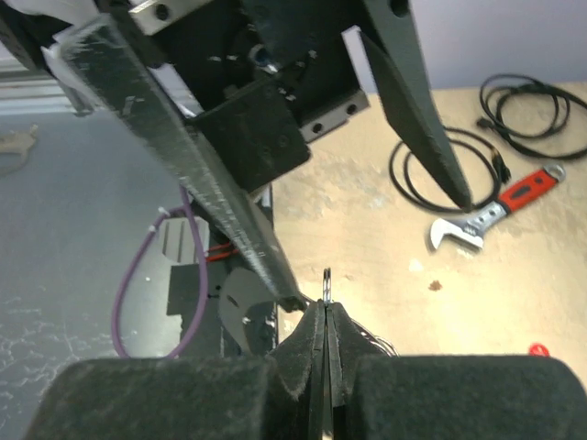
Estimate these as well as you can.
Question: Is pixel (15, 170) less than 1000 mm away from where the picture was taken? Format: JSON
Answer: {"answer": true}

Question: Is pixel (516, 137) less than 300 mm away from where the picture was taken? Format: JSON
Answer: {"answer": false}

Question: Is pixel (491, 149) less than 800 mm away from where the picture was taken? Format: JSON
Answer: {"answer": true}

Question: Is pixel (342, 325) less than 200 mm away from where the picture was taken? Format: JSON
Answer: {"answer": true}

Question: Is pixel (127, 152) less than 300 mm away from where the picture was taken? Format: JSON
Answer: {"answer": false}

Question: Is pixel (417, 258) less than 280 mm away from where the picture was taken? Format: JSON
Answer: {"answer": false}

